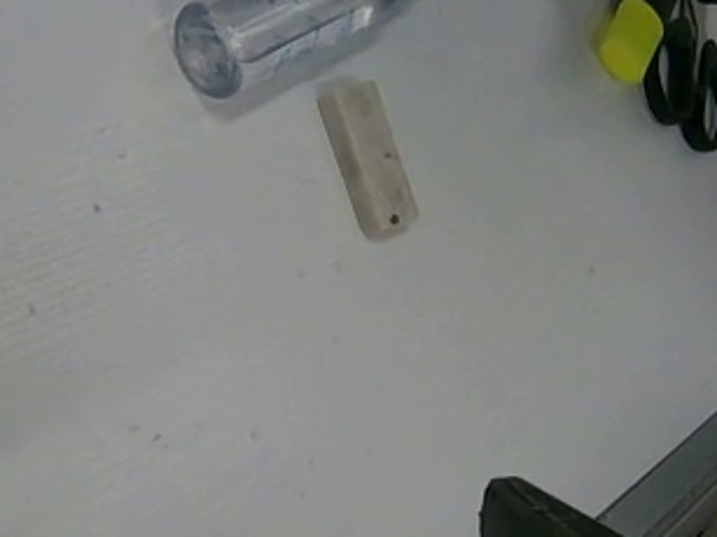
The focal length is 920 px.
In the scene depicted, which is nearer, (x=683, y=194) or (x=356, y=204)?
(x=356, y=204)

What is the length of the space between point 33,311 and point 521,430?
8.10 inches

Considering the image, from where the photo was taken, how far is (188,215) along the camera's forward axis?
0.299m

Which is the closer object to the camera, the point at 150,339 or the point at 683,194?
the point at 150,339

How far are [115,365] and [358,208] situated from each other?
114 millimetres

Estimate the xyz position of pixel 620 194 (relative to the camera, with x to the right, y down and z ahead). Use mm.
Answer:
(119, -32, 447)

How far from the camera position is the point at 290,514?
29.9cm

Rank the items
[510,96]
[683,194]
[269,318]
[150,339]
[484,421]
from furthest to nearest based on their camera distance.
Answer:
[683,194], [510,96], [484,421], [269,318], [150,339]

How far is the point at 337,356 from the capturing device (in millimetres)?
325

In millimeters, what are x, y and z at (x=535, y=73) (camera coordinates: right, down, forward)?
(76, -83, 426)

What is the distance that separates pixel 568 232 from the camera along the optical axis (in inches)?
16.49

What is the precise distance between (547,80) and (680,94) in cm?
8.7

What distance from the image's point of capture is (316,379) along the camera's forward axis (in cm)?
31.7

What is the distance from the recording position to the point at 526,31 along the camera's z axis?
16.81 inches

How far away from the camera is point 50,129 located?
10.83 inches

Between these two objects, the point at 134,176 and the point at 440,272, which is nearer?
the point at 134,176

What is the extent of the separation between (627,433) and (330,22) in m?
0.224

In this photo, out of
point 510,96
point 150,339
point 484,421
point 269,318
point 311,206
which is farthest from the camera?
point 510,96

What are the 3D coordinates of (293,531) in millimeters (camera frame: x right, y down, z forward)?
(-22, 88, 298)

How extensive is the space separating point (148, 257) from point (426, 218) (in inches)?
4.82

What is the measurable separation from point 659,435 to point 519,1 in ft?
0.669

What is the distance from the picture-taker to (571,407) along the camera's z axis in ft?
1.302

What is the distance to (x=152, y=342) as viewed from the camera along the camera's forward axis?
0.281 m
